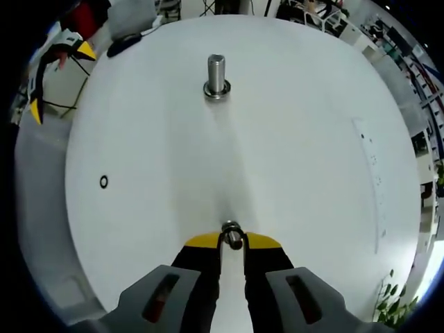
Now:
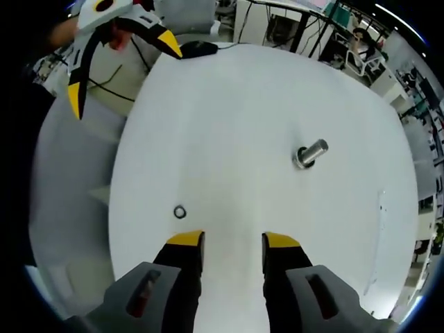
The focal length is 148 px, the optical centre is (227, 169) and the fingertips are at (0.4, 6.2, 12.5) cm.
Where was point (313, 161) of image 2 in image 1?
[226, 87]
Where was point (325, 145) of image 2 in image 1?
[219, 57]
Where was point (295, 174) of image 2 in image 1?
[212, 110]
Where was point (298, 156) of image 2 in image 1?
[208, 88]
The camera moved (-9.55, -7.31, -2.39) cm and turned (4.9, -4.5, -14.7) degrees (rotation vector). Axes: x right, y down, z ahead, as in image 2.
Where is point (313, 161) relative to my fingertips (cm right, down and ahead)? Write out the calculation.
Match in image 1: (226, 87)
Lens distortion: too large to triangulate
Depth by eye ≈ 20.6 cm
Right of the camera ≈ 13.6 cm
Down from the camera ≈ -1.3 cm
Offset = (right, down, depth) − fingertips = (13.6, -1.3, 20.6) − (0.4, 6.2, 12.5) = (13.2, -7.5, 8.1) cm
Between the fingers? no
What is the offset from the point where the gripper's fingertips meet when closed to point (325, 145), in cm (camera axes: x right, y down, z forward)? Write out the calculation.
Match in image 1: (219, 57)
Lens distortion: too large to triangulate
Depth by eye ≈ 15.9 cm
Right of the camera ≈ 12.6 cm
Down from the camera ≈ -3.2 cm
Offset = (right, down, depth) − fingertips = (12.6, -3.2, 15.9) − (0.4, 6.2, 12.5) = (12.2, -9.4, 3.4) cm
Between the fingers? no
